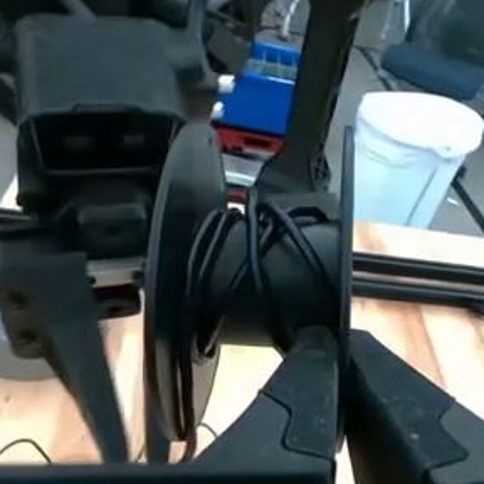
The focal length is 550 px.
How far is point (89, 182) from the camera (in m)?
0.190
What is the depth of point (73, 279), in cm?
17.6
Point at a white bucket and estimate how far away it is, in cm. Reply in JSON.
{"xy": [417, 128], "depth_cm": 176.7}
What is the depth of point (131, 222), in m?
0.196
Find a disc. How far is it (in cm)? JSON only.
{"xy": [190, 195], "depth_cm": 12.4}
